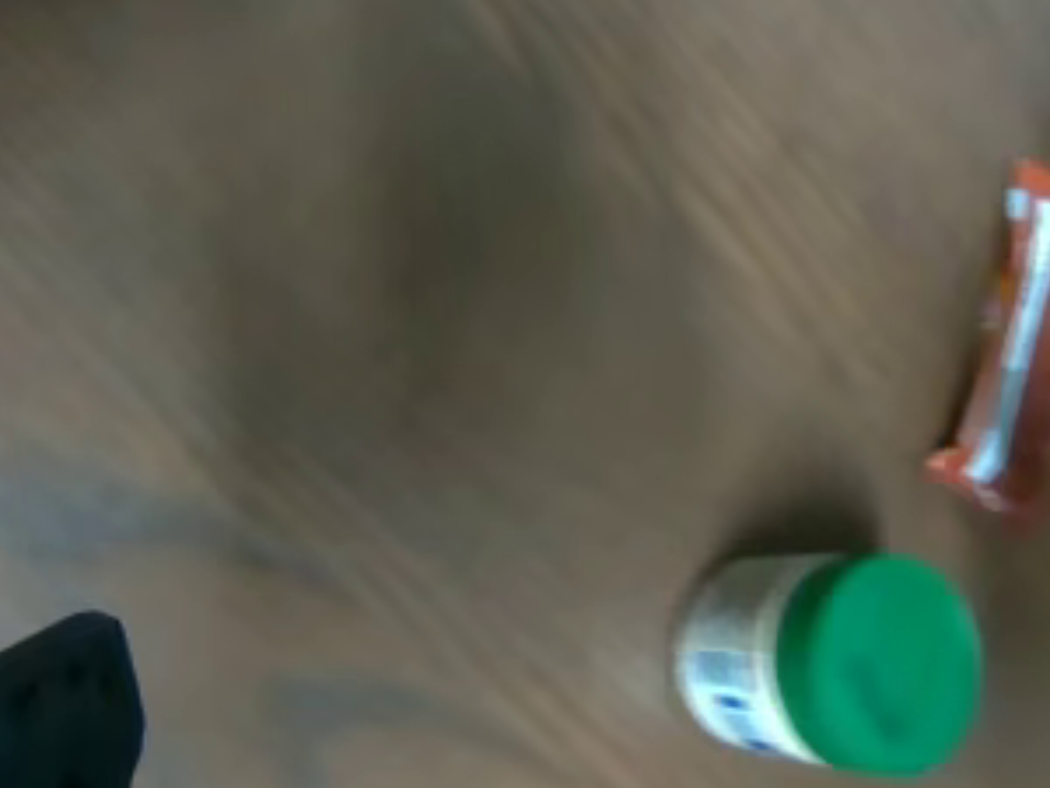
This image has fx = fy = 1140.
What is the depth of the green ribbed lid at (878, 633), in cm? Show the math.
Real size: about 6.2 cm
Opposite edges: (878, 558), (878, 772)
Size in pixels = 772 - 558 = 214 px
Depth = focal length * real size / size in pixels = 1140 * 6.2 / 214 = 33.0 cm
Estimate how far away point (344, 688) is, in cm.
34.6
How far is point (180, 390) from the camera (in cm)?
34.2
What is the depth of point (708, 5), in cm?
48.0
